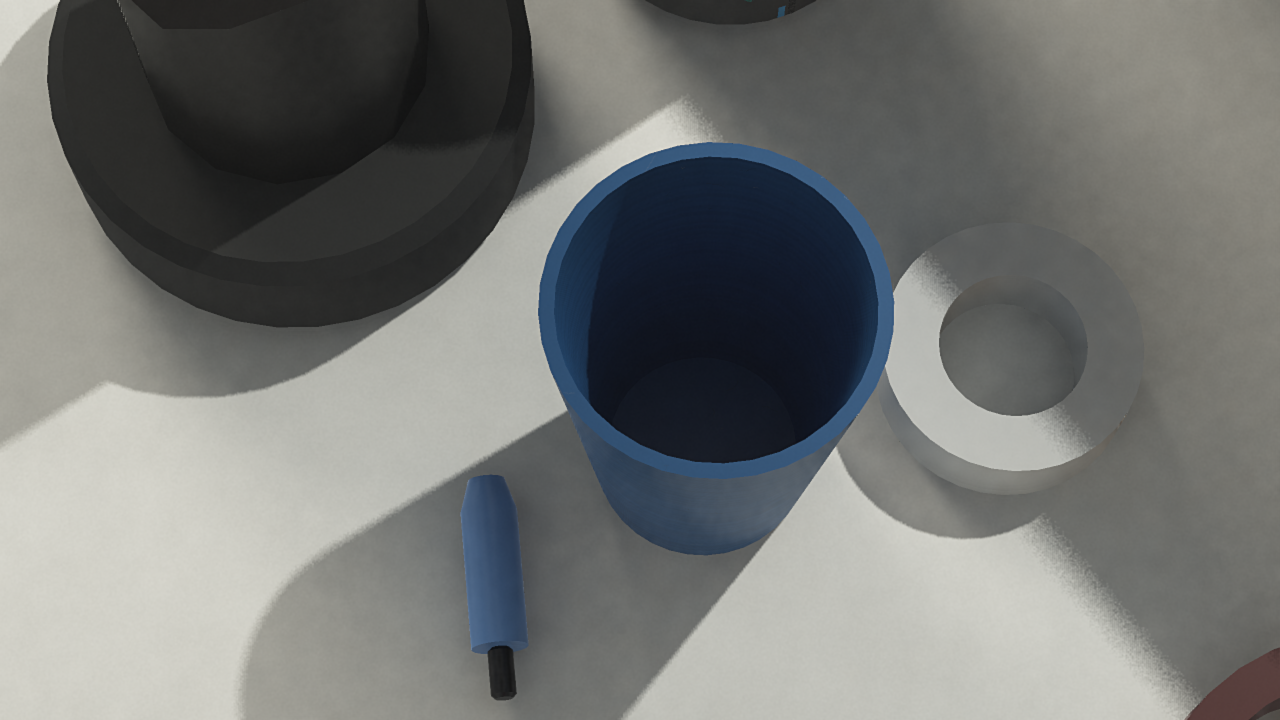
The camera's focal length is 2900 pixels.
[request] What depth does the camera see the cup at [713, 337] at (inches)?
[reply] 24.6
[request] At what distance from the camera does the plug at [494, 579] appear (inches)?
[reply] 24.1
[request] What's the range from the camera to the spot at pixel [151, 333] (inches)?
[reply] 25.2
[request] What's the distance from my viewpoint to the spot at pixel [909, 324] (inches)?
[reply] 24.5
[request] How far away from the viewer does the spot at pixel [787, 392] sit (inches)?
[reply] 24.7
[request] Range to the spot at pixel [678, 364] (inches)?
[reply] 25.0
